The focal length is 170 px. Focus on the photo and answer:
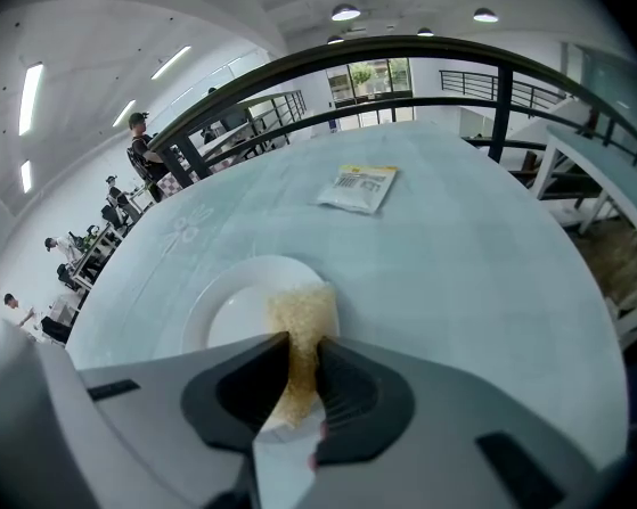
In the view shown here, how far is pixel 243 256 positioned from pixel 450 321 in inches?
8.88

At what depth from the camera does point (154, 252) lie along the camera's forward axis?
11.96 inches

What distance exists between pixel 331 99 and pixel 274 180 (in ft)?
21.91

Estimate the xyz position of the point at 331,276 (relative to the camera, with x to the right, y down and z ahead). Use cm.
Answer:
(1.2, 2.0, 16.1)

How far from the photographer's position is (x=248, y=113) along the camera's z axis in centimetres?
148.5

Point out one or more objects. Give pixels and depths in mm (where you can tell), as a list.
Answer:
- yellow sponge (302, 311)
- white plate (236, 313): 155 mm

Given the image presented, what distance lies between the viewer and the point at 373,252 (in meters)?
0.17

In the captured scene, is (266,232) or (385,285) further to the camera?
(266,232)

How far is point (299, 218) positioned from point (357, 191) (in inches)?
3.39

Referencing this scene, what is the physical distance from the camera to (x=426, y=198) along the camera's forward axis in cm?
19.2

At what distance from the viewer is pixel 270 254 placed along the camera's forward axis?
19.9 centimetres

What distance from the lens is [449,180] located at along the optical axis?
0.20 meters

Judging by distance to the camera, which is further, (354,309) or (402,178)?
(402,178)

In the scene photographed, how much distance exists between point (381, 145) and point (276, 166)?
0.788 feet

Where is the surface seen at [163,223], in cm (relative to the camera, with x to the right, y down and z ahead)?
(-46.7, -9.4, 40.0)

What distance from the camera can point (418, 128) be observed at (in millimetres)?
345

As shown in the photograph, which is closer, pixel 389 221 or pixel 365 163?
pixel 389 221

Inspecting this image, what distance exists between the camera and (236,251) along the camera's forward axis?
0.22 m
